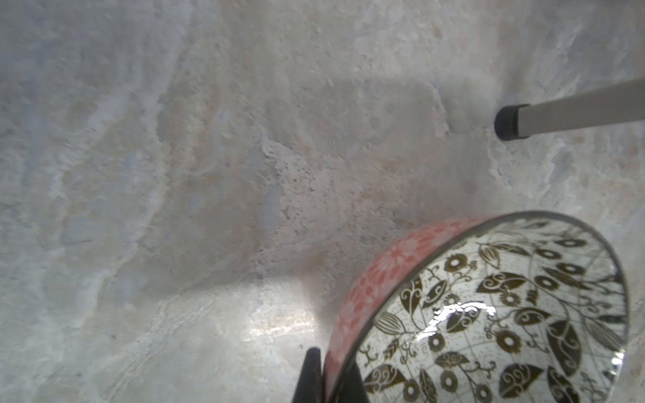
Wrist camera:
Give the 3D distance separating the spot at pixel <585, 348> and the spot at pixel <139, 261>. Tell me briefly. -> About 18.8cm apart.
Give the 3D distance separating the spot at pixel <609, 284> and the spot at pixel <614, 314>. Tell me briefly. -> About 1.3cm apart.
Give the 3D distance separating the spot at pixel <313, 43> and the spot at pixel <195, 49>. Tell me briefly. -> About 4.6cm apart.
distance camera the spot at pixel <348, 350>
Tell me briefly. -> 7.0cm, roughly.
